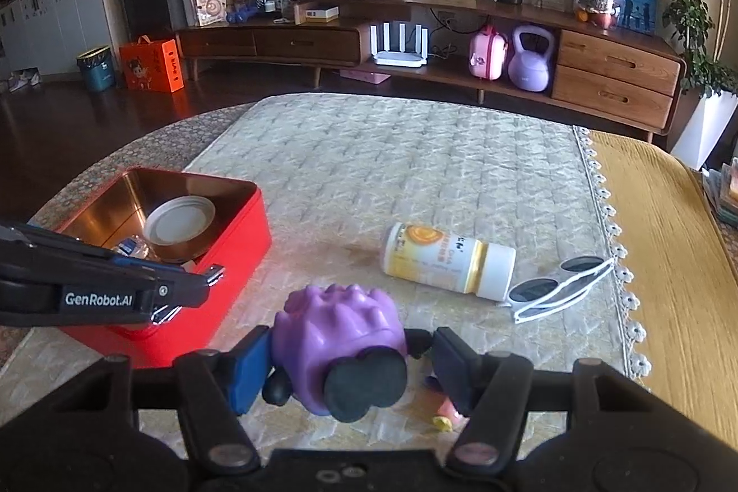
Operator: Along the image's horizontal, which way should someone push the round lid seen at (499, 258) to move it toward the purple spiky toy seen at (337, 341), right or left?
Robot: Left
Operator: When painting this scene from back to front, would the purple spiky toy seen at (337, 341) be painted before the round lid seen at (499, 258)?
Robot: No
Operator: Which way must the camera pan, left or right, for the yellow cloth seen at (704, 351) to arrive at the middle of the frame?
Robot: Right
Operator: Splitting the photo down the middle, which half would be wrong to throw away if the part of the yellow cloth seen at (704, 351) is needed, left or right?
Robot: Right
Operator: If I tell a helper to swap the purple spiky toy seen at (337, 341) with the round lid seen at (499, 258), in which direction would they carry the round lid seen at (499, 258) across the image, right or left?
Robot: Left
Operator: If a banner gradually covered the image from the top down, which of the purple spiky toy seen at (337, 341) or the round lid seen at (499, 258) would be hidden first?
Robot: The round lid
